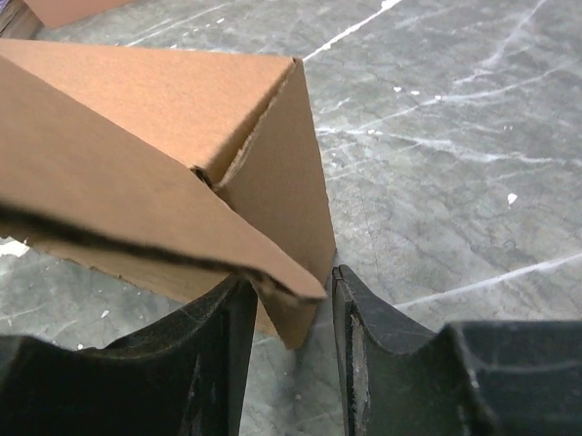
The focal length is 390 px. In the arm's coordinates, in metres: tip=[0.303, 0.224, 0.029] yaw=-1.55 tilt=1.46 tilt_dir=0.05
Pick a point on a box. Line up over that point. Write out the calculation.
Box: pixel (159, 168)
Spot straight below the gripper: (301, 266)
Gap right in the image ≈ -0.011 m
Gap up in the image ≈ -0.014 m, after correcting for the viewing angle (in raw pixels, the point is above the landing spot)
Image right, in the arm's axes = (cos(yaw), sin(yaw)) = (cos(-1.55), sin(-1.55)) = (0.021, -1.000)
Image up, in the arm's axes = (-sin(yaw), cos(yaw)) = (1.000, 0.021)
Move = gap right × image right + gap up × image up = -0.011 × (0.021, -1.000) + (-0.014) × (1.000, 0.021) = (-0.014, 0.011) m
Goal = tip + move = (0.303, 0.224) + (-0.014, 0.011) = (0.289, 0.235) m
Distance to move = √((-0.014)² + 0.011²) = 0.018 m
Lined up already (within 0.02 m)? 0.018 < 0.02, so yes
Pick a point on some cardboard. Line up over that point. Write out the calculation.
Cardboard: pixel (58, 9)
Spot straight below the gripper: (301, 266)
Gap right in the image ≈ -0.243 m
Gap up in the image ≈ 0.300 m
Image right, in the arm's axes = (cos(yaw), sin(yaw)) = (cos(-1.55), sin(-1.55)) = (0.021, -1.000)
Image up, in the arm's axes = (-sin(yaw), cos(yaw)) = (1.000, 0.021)
Move = gap right × image right + gap up × image up = -0.243 × (0.021, -1.000) + 0.300 × (1.000, 0.021) = (0.295, 0.249) m
Goal = tip + move = (0.303, 0.224) + (0.295, 0.249) = (0.598, 0.473) m
Distance to move = √(0.295² + 0.249²) = 0.386 m
Lined up already (within 0.02 m)? 0.386 ≥ 0.02, so no
